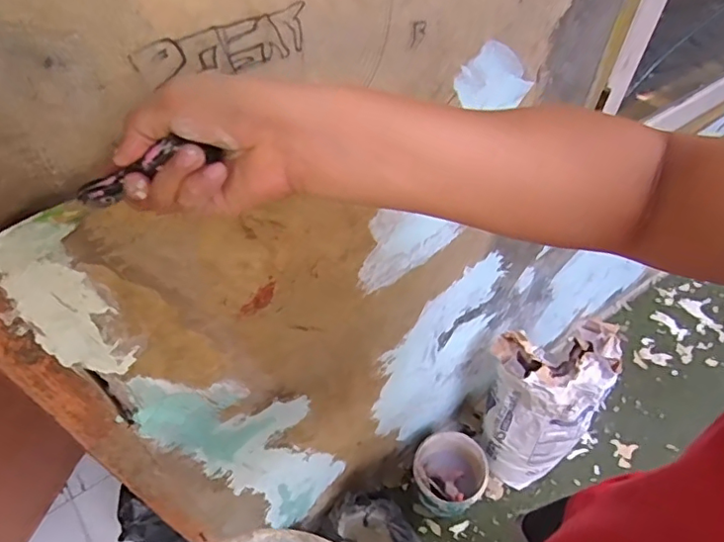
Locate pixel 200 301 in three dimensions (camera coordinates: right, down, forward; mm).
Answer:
(-165, 31, 566)

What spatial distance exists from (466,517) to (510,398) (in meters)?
0.41

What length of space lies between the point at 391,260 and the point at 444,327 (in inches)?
13.10

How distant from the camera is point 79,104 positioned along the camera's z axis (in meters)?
0.36

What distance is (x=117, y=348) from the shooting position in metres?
0.54

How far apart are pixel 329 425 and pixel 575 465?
78.5 cm

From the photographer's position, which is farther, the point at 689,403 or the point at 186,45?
the point at 689,403

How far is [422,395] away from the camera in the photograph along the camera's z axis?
3.953ft

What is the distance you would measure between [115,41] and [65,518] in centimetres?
141.4

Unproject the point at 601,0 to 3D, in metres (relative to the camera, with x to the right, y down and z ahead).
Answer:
(0.263, -0.297, 0.607)

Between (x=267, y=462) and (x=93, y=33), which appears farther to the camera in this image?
(x=267, y=462)

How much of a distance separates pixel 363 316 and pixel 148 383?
0.32 meters

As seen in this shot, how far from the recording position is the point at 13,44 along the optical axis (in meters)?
0.32

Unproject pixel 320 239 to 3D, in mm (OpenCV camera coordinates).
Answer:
(-45, -34, 611)

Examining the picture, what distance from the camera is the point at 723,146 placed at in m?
0.34

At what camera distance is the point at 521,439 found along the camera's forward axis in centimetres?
121.2

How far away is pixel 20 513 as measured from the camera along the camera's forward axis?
1327 millimetres

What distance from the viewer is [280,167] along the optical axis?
1.019 feet

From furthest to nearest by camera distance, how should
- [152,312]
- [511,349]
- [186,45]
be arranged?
1. [511,349]
2. [152,312]
3. [186,45]

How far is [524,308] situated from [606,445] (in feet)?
1.77

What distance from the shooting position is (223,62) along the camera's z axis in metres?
0.41

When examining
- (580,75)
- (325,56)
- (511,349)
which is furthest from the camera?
(511,349)

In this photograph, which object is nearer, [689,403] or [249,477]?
[249,477]
